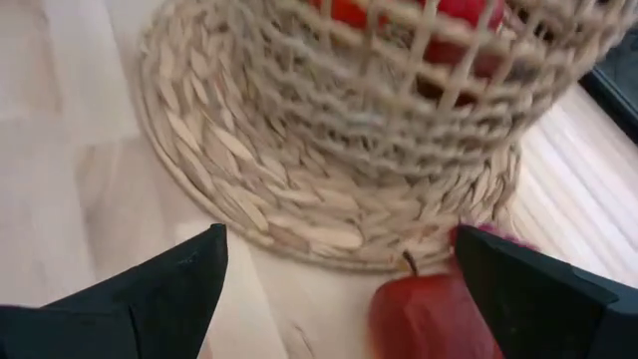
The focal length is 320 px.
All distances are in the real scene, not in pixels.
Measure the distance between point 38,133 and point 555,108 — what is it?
51.6 centimetres

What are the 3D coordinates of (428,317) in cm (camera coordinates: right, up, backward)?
(5.8, -7.1, -16.8)

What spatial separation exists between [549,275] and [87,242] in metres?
0.24

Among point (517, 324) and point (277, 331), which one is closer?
point (517, 324)

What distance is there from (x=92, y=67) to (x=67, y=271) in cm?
16.6

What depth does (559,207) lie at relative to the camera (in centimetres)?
31.3

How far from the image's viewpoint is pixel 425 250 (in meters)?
0.24

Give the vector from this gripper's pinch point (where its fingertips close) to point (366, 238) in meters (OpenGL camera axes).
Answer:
(0.026, -0.023, -0.127)

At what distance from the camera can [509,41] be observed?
6.44 inches

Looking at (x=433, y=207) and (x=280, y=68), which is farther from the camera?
(x=433, y=207)

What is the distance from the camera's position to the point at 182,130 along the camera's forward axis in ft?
0.79

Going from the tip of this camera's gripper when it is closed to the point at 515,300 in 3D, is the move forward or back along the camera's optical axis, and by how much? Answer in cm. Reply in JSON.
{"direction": "back", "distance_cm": 2.9}

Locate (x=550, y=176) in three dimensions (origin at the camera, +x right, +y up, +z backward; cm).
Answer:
(24.2, 0.6, -33.1)

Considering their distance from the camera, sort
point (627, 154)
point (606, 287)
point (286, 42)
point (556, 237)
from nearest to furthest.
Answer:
point (606, 287) < point (286, 42) < point (556, 237) < point (627, 154)

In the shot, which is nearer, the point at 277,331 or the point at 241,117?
the point at 277,331

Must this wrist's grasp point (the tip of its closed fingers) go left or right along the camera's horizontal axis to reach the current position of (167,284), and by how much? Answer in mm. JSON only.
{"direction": "left", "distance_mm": 42}

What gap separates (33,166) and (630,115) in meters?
0.61

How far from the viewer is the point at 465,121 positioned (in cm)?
19.6

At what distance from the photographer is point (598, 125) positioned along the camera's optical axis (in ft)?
1.29

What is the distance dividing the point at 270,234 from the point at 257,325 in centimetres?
5.8

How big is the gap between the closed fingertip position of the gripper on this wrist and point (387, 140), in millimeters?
111

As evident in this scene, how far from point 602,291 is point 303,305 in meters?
0.18

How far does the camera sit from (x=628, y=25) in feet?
0.61

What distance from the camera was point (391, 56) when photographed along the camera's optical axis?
16.9cm

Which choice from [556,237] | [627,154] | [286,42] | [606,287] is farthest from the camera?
[627,154]

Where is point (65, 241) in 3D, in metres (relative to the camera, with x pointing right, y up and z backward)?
(-0.156, -0.037, -0.199)

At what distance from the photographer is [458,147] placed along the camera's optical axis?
21.7cm
